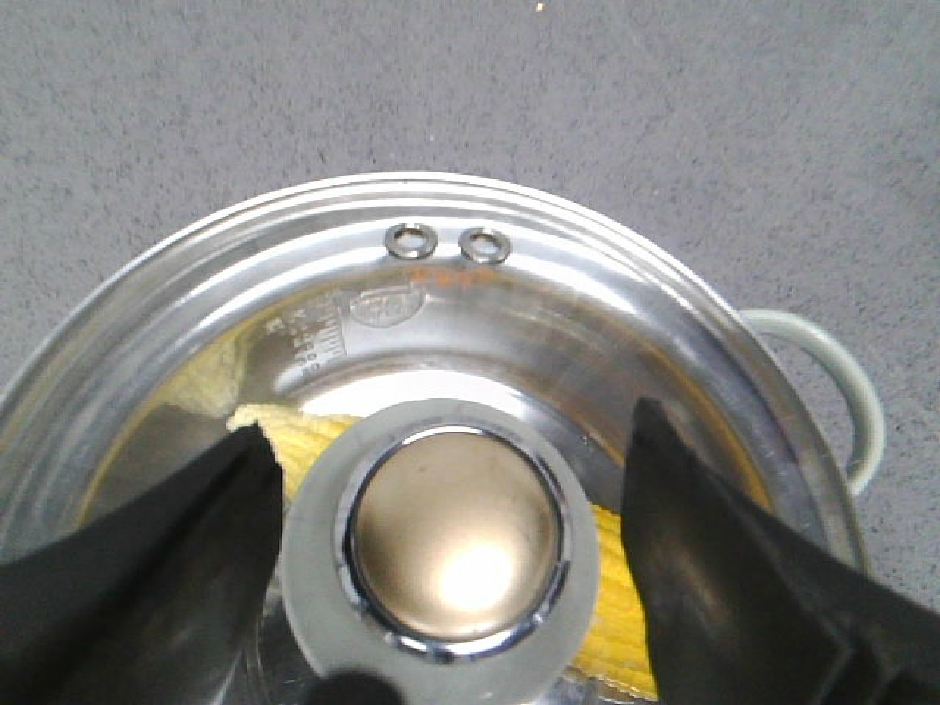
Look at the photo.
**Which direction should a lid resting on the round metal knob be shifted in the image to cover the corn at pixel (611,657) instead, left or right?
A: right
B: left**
A

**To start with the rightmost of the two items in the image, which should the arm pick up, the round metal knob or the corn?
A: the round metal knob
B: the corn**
B

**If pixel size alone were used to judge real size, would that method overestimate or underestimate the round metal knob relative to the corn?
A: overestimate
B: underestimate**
A

